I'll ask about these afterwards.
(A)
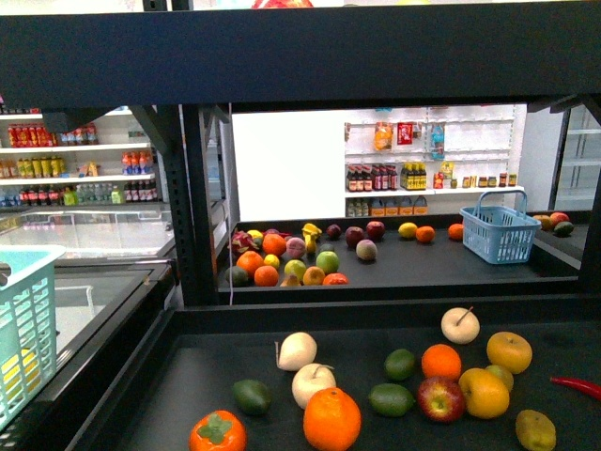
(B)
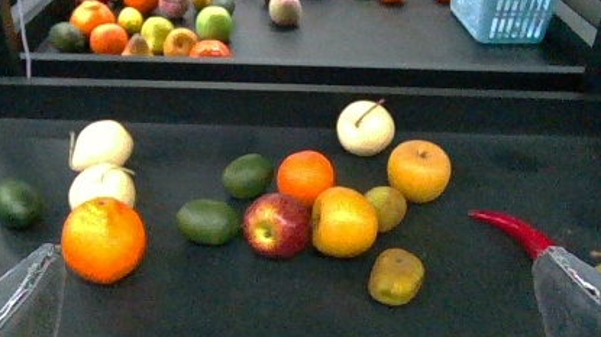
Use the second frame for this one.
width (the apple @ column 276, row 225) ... 8.1 centimeters
